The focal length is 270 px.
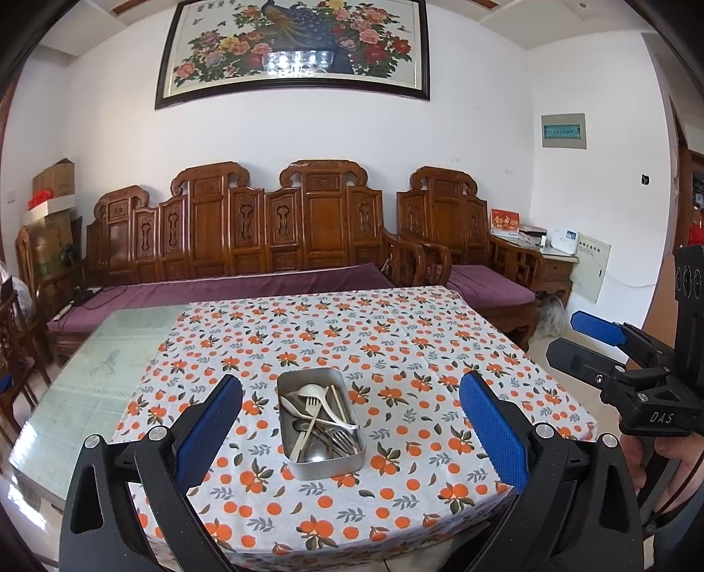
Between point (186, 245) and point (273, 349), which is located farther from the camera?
point (186, 245)

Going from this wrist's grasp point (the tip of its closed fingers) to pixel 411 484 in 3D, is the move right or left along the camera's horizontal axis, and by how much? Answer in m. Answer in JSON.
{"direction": "right", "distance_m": 0.091}

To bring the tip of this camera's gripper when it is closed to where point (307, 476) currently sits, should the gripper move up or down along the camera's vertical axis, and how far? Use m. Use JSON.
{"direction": "down", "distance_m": 0.224}

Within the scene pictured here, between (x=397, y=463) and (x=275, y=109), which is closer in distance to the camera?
(x=397, y=463)

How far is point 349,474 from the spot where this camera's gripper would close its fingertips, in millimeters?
322

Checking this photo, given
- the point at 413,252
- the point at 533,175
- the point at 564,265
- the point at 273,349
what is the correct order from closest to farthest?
the point at 273,349
the point at 413,252
the point at 564,265
the point at 533,175

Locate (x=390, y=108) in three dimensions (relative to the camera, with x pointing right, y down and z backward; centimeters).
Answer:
(24.6, -122.8, -141.0)

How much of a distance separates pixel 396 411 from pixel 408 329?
317 millimetres

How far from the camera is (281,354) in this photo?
2.083ft

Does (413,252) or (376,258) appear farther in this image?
(376,258)

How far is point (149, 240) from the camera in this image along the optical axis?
1331mm

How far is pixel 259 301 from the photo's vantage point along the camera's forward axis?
0.91m

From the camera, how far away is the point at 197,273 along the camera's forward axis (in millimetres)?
1437

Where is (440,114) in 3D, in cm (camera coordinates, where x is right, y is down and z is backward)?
(60.9, -126.5, -146.6)

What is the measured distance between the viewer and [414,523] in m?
0.27

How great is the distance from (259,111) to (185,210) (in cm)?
74.9

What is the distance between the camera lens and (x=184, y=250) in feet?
4.57

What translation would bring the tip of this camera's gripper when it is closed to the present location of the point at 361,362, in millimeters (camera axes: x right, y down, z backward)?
(22, 111, -488)

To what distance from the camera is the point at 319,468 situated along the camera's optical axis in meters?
0.33

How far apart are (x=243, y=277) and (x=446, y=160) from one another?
1517mm

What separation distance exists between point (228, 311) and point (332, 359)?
0.42 meters

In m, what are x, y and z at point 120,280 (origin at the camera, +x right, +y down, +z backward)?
(-1.551, -0.124, -1.319)

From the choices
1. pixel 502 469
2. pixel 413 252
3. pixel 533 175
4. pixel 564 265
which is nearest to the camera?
pixel 502 469

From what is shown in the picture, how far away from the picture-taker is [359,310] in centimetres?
86.1

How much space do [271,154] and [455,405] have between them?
1.58m

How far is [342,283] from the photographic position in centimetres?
136.2

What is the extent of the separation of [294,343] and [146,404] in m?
0.40
